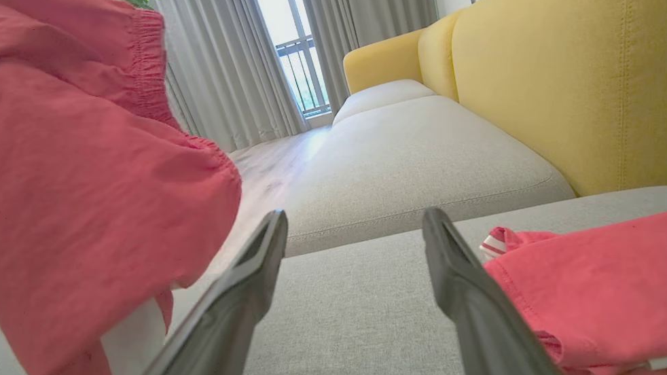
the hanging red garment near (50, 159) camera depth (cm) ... 17.4
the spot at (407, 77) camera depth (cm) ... 260.4
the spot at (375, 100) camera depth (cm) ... 184.5
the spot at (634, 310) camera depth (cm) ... 18.4
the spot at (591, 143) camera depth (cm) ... 49.3
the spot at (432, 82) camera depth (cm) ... 200.2
